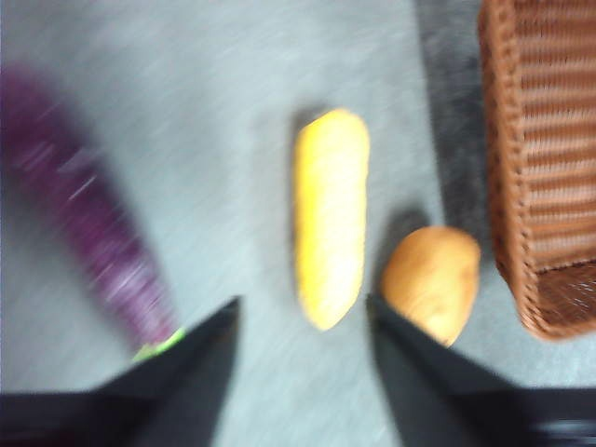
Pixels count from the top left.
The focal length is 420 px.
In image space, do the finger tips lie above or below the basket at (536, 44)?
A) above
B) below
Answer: B)
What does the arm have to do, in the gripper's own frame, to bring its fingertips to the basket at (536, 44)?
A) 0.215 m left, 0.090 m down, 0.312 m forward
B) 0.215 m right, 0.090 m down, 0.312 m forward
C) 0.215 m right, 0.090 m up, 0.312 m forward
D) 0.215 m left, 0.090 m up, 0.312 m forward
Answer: C)
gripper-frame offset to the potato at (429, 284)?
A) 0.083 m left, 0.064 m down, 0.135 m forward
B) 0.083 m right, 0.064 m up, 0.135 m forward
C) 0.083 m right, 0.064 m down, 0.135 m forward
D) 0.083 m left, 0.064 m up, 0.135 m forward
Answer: C)
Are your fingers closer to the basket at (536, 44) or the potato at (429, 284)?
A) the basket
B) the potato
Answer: B)
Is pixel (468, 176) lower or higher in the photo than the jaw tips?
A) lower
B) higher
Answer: B)
